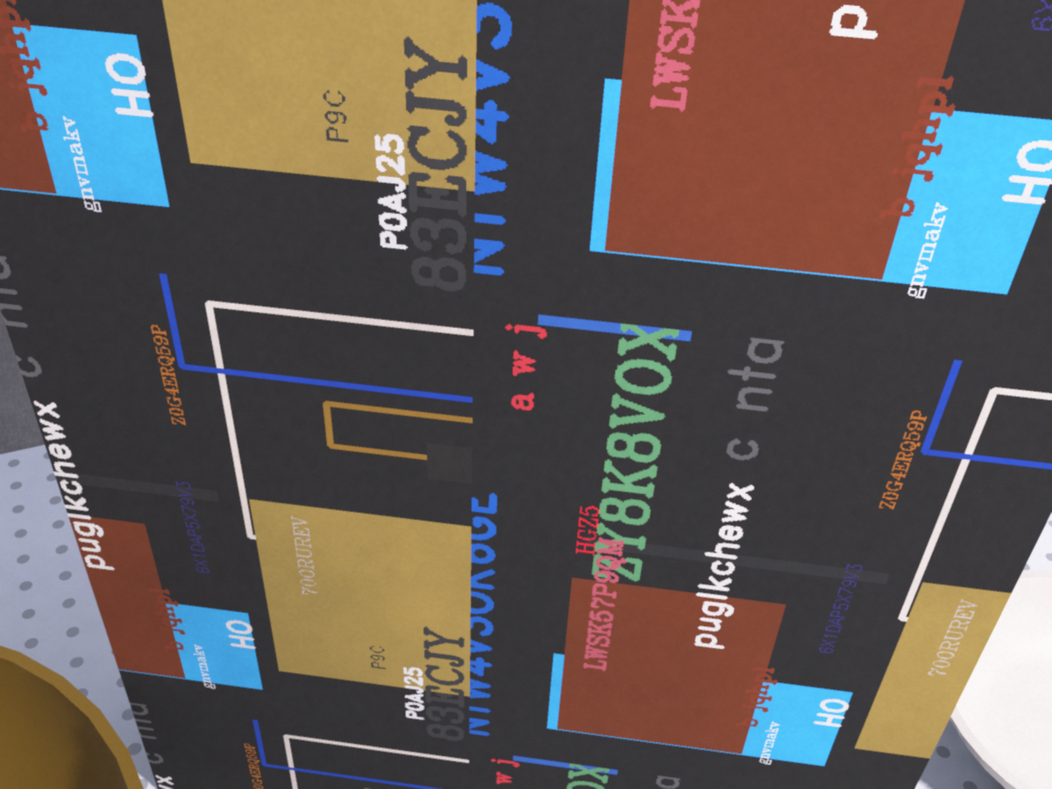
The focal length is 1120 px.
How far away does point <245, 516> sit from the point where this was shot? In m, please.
Approximately 0.23 m.
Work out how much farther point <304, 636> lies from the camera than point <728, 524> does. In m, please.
Approximately 0.04 m.
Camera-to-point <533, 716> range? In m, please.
Approximately 0.26 m.
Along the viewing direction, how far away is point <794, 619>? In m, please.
Approximately 0.23 m.
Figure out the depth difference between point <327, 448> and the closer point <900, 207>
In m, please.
Approximately 0.05 m.
